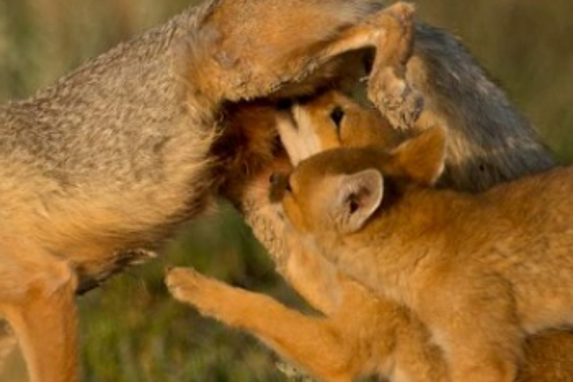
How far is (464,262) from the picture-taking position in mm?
11995

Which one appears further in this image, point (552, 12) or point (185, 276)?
point (552, 12)

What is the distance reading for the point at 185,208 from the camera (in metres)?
13.2

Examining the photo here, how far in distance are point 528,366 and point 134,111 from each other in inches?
82.7

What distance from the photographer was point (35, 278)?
12.8 meters

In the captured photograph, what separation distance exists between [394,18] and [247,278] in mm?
5304

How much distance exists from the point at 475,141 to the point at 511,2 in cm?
933

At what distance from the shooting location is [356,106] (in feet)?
43.6

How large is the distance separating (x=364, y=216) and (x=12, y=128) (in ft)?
7.30

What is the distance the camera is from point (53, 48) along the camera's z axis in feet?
68.7

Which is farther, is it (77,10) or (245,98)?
(77,10)

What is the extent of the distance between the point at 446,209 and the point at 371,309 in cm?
46

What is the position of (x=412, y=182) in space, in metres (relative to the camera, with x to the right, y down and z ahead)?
(0.42, -0.03, 12.46)

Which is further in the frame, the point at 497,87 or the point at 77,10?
the point at 77,10

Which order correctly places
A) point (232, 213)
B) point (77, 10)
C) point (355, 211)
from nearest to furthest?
1. point (355, 211)
2. point (232, 213)
3. point (77, 10)

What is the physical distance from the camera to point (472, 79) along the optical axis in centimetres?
1334

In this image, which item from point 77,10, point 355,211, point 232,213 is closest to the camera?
point 355,211

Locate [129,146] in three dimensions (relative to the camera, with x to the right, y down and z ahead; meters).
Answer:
(-0.55, -0.16, 13.25)

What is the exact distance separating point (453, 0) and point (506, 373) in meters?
11.5

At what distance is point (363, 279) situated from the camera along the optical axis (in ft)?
40.5

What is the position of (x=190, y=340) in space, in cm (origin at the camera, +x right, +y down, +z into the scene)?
(-43, 66, 1655)

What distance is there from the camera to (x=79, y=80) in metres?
14.0

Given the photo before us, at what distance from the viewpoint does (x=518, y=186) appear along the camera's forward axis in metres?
12.4
